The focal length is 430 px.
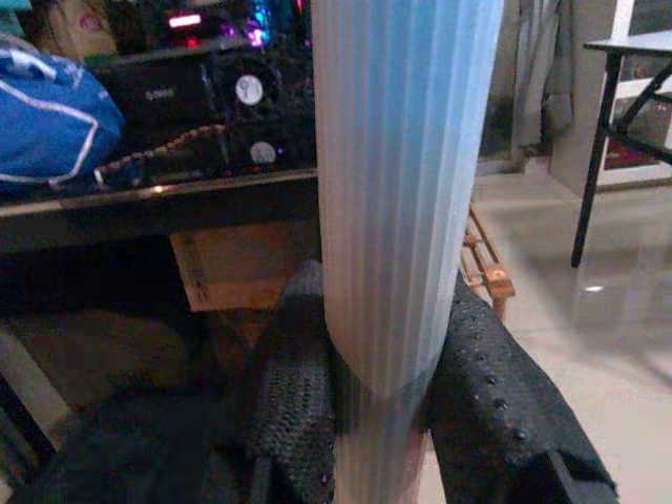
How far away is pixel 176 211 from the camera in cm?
55.2

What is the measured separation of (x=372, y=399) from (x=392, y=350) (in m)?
0.012

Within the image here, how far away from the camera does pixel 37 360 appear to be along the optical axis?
0.901 m

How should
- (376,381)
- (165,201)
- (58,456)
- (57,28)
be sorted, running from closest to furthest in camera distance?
(376,381) → (165,201) → (58,456) → (57,28)

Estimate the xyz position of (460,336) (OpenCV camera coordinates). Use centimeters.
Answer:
(2.1, 1.6, 7.2)

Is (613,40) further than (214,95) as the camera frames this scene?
Yes

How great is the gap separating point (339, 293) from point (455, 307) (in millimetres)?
26

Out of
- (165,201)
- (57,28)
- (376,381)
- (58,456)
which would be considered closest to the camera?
(376,381)

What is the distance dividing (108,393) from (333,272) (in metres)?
1.038

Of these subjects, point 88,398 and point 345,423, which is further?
point 88,398

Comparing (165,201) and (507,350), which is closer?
(507,350)

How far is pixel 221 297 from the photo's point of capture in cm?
72.3

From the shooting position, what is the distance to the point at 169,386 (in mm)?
838

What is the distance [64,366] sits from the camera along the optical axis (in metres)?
0.896

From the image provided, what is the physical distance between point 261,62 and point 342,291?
2.442 feet

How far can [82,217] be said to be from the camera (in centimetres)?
56.4

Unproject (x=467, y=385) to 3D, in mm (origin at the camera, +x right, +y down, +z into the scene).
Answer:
(20, 22, 64)

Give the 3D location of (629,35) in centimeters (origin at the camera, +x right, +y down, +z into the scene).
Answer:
(101.2, -70.9, 146.6)

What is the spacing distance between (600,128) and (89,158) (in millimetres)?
1197

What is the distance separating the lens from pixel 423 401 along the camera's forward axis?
0.234ft

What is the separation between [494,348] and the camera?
0.070m

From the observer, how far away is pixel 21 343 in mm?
879

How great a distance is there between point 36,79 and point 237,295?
1.398ft
